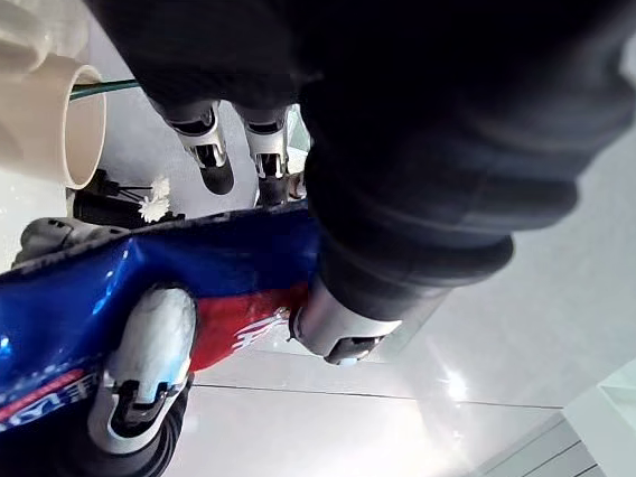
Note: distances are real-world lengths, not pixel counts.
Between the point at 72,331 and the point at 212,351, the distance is 34 millimetres.
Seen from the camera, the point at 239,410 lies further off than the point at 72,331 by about 890 millimetres.
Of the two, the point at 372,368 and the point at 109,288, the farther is the point at 372,368.
